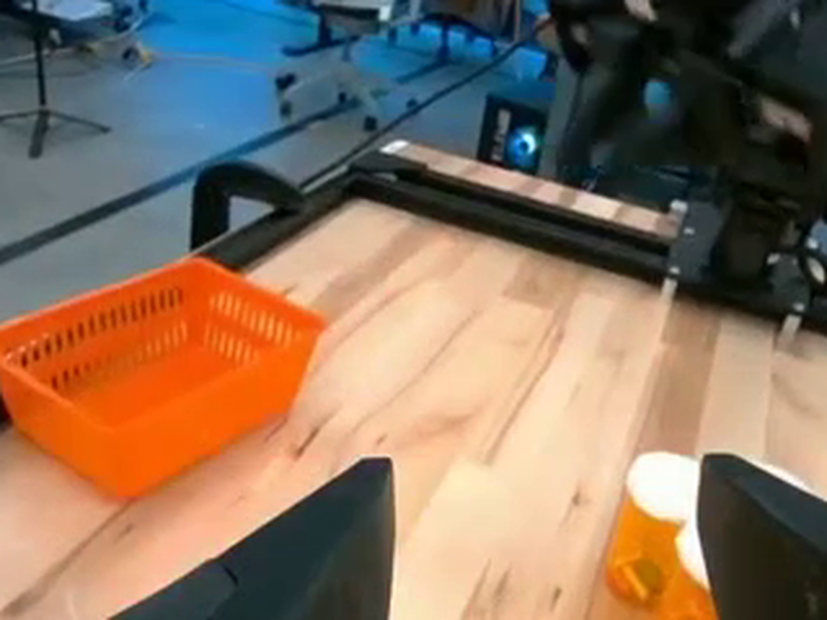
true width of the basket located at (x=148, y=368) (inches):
6.0
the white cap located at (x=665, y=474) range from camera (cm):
39.5
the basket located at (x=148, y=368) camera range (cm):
49.9
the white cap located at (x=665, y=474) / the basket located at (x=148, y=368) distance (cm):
30.7
